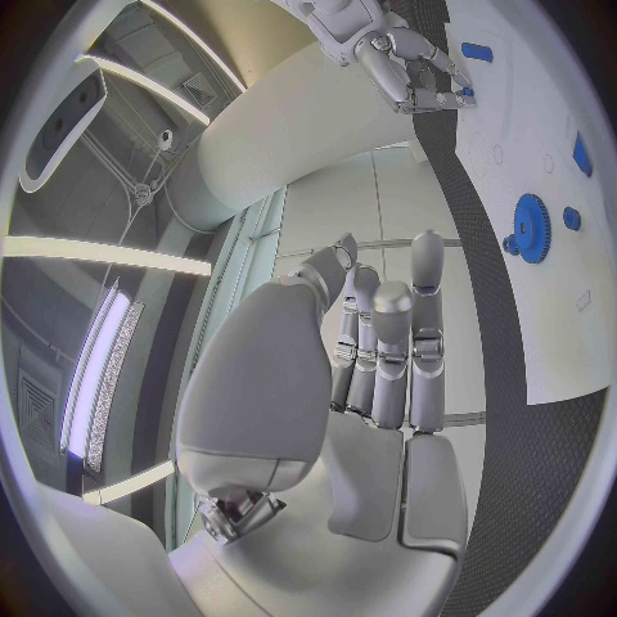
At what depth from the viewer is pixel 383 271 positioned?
1.127 meters

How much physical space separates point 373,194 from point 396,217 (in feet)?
0.889

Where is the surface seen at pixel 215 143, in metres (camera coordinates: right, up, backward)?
(-0.714, 0.999, -0.975)

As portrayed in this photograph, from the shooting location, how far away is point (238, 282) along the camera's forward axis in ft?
6.346

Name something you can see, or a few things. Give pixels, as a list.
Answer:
- knob (530,230)

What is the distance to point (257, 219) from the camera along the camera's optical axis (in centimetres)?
200.9

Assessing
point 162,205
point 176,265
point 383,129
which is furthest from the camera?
point 162,205

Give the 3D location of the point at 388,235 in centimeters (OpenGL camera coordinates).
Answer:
(56.7, 43.3, -116.3)

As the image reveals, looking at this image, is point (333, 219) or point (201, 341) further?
point (201, 341)

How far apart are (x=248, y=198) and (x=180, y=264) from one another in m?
0.701

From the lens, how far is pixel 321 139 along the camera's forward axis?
0.861 meters

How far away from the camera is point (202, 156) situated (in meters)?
1.065

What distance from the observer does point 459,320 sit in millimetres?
861

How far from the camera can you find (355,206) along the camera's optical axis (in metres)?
1.328

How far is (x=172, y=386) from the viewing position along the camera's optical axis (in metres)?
1.639

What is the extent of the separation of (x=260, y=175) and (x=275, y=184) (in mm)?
130

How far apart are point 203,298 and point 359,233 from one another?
1603 millimetres

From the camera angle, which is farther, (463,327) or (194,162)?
(194,162)
